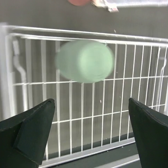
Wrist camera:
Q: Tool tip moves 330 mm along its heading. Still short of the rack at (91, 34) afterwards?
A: No
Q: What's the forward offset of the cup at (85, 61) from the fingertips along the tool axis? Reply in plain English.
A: Counting only the direction the gripper points, the cup at (85, 61) is ahead of the jaw tips by 5.2 cm.
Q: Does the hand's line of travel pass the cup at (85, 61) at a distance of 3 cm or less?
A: Yes
